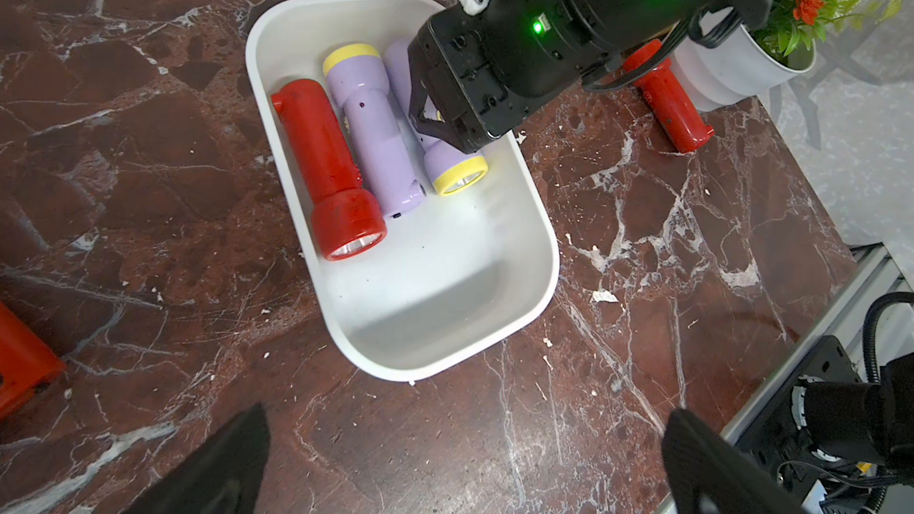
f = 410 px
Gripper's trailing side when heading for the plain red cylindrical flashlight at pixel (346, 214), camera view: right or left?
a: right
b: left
a
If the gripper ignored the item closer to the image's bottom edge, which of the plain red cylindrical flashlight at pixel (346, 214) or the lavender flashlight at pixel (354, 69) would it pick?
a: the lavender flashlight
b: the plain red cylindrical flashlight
a
